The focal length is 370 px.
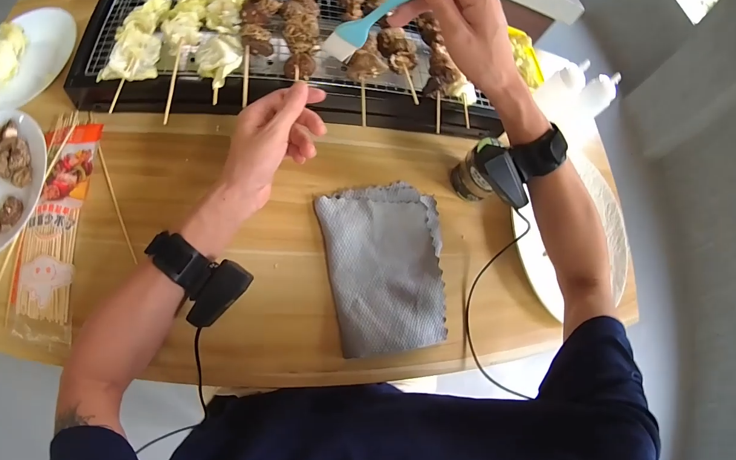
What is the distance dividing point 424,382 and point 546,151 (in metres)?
0.485

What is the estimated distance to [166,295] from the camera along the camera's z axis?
0.290 meters

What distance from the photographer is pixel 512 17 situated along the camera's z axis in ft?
2.358

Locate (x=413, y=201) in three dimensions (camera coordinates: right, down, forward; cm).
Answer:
(5.8, -3.5, 47.0)

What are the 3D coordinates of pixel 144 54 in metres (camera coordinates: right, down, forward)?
(-0.252, -0.204, 0.338)

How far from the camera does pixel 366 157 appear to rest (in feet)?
1.548

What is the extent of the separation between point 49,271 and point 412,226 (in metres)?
0.428

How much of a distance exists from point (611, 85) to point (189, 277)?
26.08 inches

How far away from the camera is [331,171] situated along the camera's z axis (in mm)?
448

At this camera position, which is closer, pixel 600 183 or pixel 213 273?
pixel 213 273

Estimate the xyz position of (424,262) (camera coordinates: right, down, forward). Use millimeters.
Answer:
(69, 40, 449)

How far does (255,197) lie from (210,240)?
5.8 centimetres

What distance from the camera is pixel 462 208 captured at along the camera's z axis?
19.42 inches

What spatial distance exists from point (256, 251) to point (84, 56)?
33.0 centimetres

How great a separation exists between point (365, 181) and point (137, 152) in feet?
0.932

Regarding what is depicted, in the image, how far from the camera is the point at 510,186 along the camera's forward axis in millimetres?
351

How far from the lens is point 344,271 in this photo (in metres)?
0.410

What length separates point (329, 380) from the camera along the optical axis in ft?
1.262

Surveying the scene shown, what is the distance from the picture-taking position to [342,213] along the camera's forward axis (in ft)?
1.402
